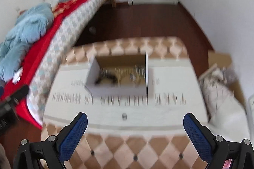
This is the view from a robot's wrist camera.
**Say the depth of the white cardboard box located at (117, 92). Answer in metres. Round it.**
about 0.32 m

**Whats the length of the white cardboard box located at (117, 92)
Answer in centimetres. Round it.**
about 19 cm

